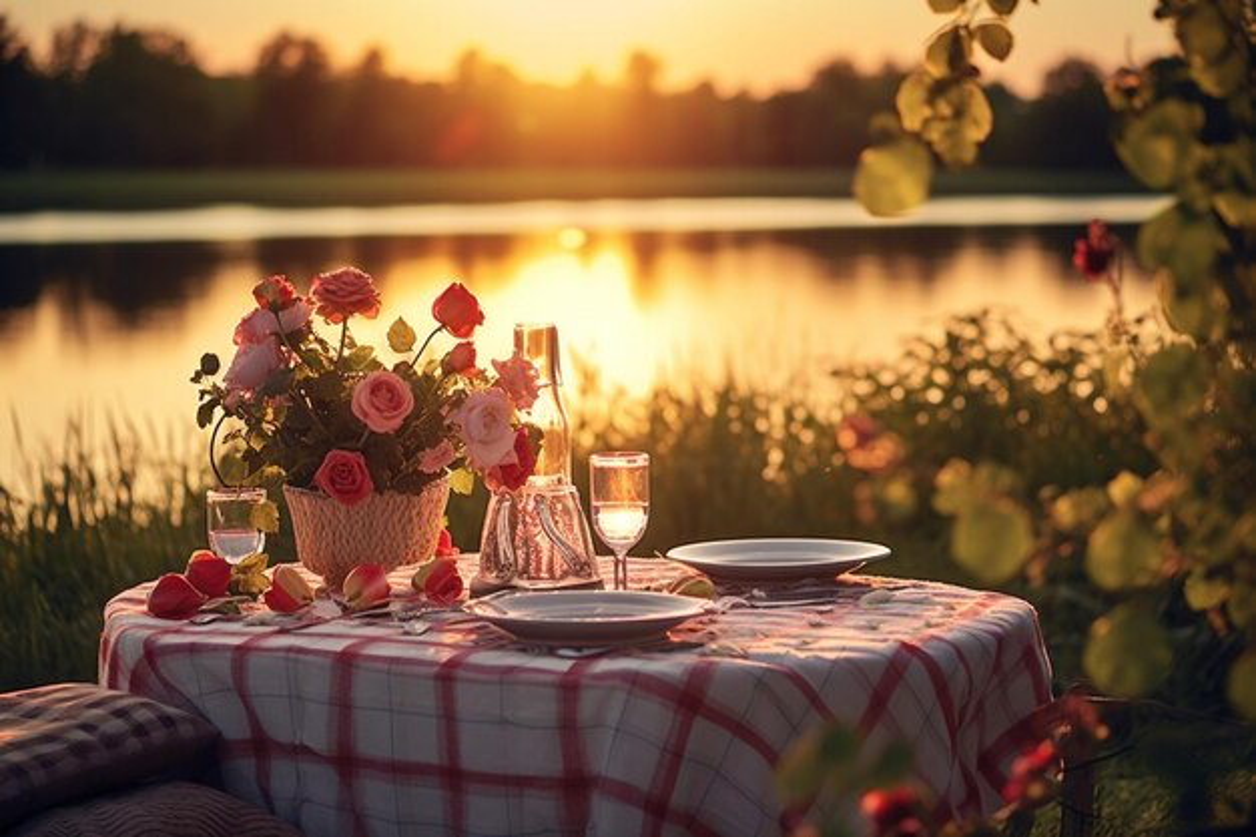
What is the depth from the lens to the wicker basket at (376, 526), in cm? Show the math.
Edges: (284, 500), (450, 492)
Actual size across the line of sight ≈ 28.8 cm
Size in pixels = √((450 - 284)² + (500 - 492)²) = 166 px
Focal length ≈ 2030 px
Distance = focal length × actual size / size in pixels = 2030 × 28.8 / 166 = 352.2 cm
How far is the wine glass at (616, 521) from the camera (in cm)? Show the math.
Edges: (620, 452), (620, 589)
Actual size across the line of sight ≈ 22.5 cm
Size in pixels = 589 - 452 = 137 px
Distance = focal length × actual size / size in pixels = 2030 × 22.5 / 137 = 333.4 cm
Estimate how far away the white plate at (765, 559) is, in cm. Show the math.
Edges: (666, 556), (888, 556)
Actual size across the line of sight ≈ 39.1 cm
Size in pixels = 888 - 666 = 222 px
Distance = focal length × actual size / size in pixels = 2030 × 39.1 / 222 = 357.5 cm
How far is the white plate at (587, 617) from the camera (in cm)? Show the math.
Edges: (468, 611), (707, 611)
Actual size across the line of sight ≈ 36.2 cm
Size in pixels = 707 - 468 = 239 px
Distance = focal length × actual size / size in pixels = 2030 × 36.2 / 239 = 307.5 cm
